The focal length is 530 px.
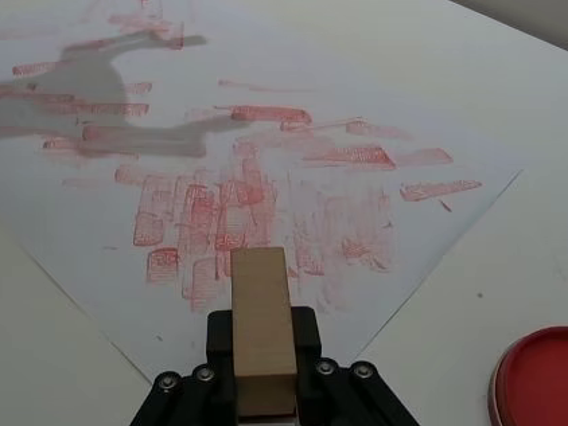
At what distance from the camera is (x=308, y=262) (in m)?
0.210

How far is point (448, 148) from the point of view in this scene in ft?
0.876

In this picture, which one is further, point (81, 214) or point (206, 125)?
point (206, 125)

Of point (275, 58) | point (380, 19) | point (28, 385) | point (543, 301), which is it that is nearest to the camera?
point (28, 385)

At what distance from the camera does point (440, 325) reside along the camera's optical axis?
0.197 m

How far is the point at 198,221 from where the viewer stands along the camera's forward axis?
21.8 centimetres

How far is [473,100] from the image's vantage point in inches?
11.72

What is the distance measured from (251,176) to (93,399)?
115mm

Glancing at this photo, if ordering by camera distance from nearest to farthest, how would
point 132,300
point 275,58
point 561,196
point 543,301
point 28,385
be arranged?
1. point 28,385
2. point 132,300
3. point 543,301
4. point 561,196
5. point 275,58

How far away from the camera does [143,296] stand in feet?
0.626

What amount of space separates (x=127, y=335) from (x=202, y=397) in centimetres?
5.3

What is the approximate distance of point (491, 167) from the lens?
10.28 inches

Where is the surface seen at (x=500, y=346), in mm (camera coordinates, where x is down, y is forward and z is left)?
(47, 194, -77)

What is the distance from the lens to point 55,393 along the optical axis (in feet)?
0.537

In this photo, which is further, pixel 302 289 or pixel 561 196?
pixel 561 196

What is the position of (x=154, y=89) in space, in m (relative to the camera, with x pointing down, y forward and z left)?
(-0.066, 0.276, 0.070)

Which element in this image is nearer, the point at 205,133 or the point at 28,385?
the point at 28,385

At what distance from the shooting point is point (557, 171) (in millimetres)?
264

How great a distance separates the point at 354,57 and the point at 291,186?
0.121 metres

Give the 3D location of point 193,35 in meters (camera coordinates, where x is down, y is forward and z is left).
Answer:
(-0.109, 0.316, 0.056)

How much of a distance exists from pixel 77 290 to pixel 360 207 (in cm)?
12.1

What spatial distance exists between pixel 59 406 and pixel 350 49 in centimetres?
25.3

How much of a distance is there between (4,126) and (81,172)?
0.175 ft
